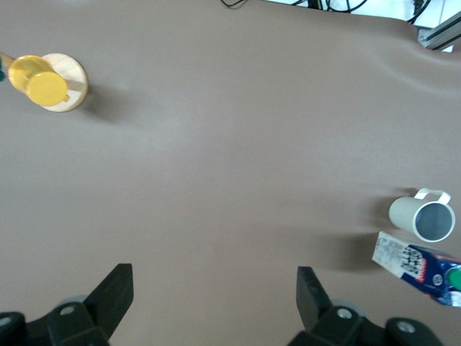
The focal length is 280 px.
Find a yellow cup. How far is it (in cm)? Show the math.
Location: (32, 76)
Opposite edges: (15, 59), (59, 102)
Apparent size = sqrt((59 - 15)**2 + (102 - 59)**2) = 62 px
Physical size ~ 10.6 cm
Depth = focal length * physical size / apparent size = 280 * 10.6 / 62 = 47.9 cm
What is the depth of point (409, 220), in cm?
57.3
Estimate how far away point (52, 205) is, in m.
0.659
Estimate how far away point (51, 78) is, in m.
0.495
